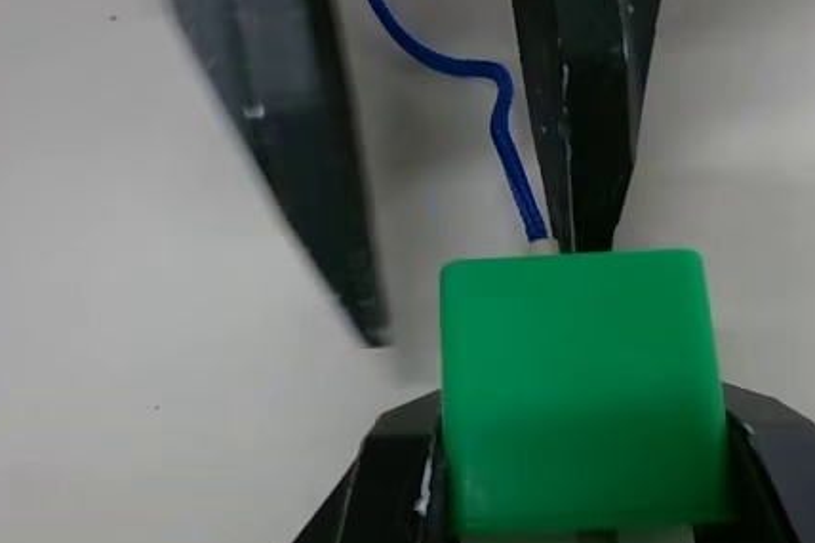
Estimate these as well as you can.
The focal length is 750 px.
Operator: How wide do my fingers need to spread to hold the green block near x=583, y=410? Round it. Use a full sentence.
Robot: To grasp the green block near x=583, y=410, the gripper must open about 0.03 metres.
Operator: Give the depth of the green block near x=583, y=410 relative to the camera. Round it. Use a full sentence.
Robot: In this image, the depth of the green block near x=583, y=410 is roughly 0.07 metres.
